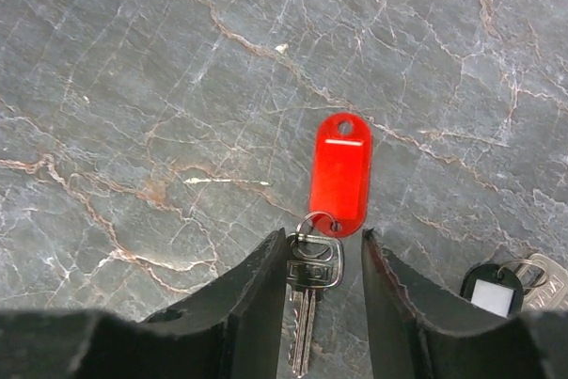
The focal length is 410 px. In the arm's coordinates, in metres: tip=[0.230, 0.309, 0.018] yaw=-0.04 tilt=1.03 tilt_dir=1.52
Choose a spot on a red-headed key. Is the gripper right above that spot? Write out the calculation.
Red-headed key: at (342, 153)
Where the gripper would land: (323, 239)
Gap right in the image ≈ 0.008 m
Gap up in the image ≈ 0.032 m
Image right, in the arm's axes = (cos(yaw), sin(yaw)) = (cos(-0.04), sin(-0.04)) = (0.999, -0.040)
Image up, in the arm's axes = (-sin(yaw), cos(yaw)) = (0.040, 0.999)
Move = gap right · image right + gap up · image up = 0.008 · (0.999, -0.040) + 0.032 · (0.040, 0.999) = (0.009, 0.032) m
New position = tip + move = (0.230, 0.309) + (0.009, 0.032) = (0.239, 0.341) m
Distance to move = √(0.009² + 0.032²) = 0.033 m
Lined up (within 0.02 m)? 0.033 ≥ 0.02, so no
